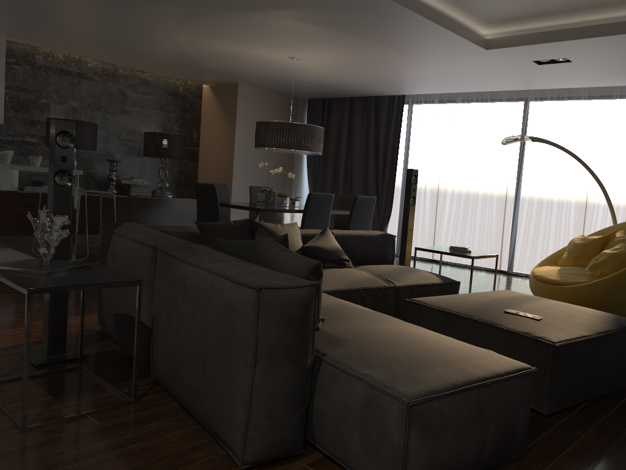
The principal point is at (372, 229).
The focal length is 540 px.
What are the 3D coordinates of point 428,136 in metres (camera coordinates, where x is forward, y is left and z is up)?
(8.41, -0.88, 1.46)

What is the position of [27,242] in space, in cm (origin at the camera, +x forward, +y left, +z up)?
(654, 419, -15)

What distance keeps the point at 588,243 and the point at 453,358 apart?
11.9 feet

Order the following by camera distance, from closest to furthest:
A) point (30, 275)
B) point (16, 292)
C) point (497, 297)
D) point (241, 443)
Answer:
point (241, 443) < point (30, 275) < point (497, 297) < point (16, 292)

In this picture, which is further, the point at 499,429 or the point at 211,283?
the point at 211,283

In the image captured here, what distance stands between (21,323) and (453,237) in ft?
19.2

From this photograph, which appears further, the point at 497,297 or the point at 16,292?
the point at 16,292

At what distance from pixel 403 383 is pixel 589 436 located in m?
1.17

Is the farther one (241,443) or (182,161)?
(182,161)

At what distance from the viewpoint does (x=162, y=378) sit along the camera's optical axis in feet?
8.14

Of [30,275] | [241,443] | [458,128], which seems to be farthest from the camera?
[458,128]

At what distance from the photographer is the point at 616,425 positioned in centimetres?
262

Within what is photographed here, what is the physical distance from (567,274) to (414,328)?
113 inches

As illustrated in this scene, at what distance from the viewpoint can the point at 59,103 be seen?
7242 millimetres

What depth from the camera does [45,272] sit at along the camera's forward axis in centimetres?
229

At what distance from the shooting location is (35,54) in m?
6.96

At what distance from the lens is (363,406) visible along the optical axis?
1.85m

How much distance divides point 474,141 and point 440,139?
561mm

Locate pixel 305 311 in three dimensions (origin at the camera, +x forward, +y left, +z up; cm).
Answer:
(197, 24, -30)

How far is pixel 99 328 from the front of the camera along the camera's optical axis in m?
3.50

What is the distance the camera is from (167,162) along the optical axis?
8.52 meters

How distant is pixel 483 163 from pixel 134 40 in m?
4.82

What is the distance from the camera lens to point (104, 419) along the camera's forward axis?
2.24 m
